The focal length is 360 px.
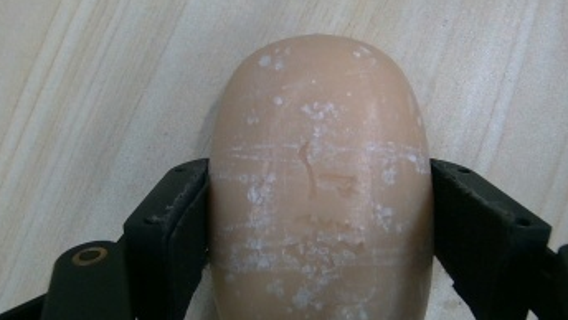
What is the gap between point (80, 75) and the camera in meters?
0.116

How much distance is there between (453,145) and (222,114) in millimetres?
73

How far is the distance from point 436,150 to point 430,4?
0.159 ft

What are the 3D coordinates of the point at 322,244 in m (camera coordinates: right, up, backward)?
(0.008, -0.017, -0.072)

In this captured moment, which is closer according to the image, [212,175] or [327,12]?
[212,175]

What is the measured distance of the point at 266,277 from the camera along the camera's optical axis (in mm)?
73

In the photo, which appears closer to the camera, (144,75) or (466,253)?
(466,253)

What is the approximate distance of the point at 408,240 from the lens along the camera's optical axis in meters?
0.076

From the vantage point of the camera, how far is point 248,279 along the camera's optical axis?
0.074 m

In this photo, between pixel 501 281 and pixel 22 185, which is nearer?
pixel 501 281

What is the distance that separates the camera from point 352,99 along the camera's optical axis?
7.9cm

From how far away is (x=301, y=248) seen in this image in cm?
7.3

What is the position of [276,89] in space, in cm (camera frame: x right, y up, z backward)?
(-0.2, 1.6, -8.1)

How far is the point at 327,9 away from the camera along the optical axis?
117 mm

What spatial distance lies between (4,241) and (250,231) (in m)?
0.089

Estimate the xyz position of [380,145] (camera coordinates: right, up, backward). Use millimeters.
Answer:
(21, 3, -77)

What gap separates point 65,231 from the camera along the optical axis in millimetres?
112

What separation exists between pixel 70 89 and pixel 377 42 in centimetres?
10.0

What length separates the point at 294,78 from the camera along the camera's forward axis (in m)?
0.081

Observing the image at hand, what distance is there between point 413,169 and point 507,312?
33 millimetres
